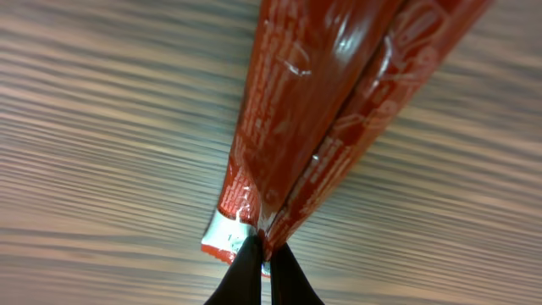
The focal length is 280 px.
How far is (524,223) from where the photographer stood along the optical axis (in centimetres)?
9.0

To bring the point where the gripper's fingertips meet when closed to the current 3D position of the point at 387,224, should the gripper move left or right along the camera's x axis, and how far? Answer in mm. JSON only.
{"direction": "right", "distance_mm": 42}

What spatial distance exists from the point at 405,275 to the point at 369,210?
41mm

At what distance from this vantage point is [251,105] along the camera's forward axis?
0.07 m

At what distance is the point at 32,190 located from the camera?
101 millimetres

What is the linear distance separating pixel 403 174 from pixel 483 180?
0.02 meters

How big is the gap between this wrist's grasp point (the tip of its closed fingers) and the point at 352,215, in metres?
0.03

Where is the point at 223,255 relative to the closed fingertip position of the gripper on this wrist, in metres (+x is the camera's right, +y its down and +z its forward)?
(-0.017, 0.006, 0.013)

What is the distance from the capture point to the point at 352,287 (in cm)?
11.8

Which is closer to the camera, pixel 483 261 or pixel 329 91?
pixel 329 91

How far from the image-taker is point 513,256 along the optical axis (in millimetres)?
99

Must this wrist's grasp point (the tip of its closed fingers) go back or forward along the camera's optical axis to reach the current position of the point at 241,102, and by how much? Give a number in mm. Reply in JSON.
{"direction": "back", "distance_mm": 20}

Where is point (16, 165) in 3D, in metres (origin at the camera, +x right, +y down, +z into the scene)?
(-0.088, 0.005, 0.095)

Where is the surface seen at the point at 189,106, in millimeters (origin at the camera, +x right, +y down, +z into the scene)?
(-22, -13, 77)

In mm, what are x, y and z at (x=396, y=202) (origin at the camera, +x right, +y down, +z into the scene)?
(42, 17, 90)

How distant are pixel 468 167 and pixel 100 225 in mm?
132

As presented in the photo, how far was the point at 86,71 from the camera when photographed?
0.07m

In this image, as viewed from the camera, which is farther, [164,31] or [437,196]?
[437,196]

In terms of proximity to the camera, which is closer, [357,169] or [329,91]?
[329,91]

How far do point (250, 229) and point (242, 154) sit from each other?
29mm

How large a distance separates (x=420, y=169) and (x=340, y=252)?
0.04 metres

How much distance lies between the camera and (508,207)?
0.286ft

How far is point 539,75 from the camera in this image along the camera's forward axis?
6.5 centimetres

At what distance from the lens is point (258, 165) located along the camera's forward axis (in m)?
0.08

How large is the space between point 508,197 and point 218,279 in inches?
4.47
